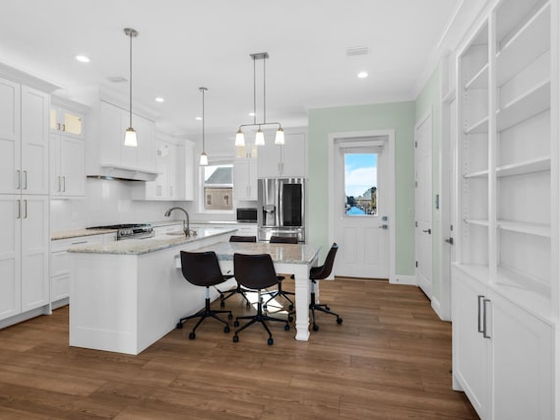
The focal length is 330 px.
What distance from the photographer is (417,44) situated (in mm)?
3325

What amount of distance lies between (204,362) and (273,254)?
1.12 metres

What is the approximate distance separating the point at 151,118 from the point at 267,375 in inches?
194

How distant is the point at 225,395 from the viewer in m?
2.13

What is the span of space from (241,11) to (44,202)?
292 cm

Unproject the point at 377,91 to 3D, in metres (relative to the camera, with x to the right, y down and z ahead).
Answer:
(1.39, -1.68, 4.66)

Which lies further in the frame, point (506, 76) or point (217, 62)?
point (217, 62)

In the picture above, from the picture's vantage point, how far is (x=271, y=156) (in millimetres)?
5888

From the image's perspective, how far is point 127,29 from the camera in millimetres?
2982

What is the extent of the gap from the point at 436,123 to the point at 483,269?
234 centimetres

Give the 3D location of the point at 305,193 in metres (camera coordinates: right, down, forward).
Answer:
(0.43, -0.28, 5.54)

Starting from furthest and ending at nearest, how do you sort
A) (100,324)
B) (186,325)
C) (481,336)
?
1. (186,325)
2. (100,324)
3. (481,336)

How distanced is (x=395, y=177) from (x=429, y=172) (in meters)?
0.91

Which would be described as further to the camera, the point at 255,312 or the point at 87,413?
the point at 255,312

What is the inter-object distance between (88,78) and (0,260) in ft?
7.79

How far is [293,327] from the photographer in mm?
3345

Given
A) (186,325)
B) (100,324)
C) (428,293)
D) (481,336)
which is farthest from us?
(428,293)

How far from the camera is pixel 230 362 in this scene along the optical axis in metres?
2.59

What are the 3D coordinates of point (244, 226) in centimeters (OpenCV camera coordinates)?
(-67, 32, 626)

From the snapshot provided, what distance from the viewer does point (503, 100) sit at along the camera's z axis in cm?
206

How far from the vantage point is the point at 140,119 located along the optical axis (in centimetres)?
548

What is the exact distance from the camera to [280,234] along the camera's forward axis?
5.67 m
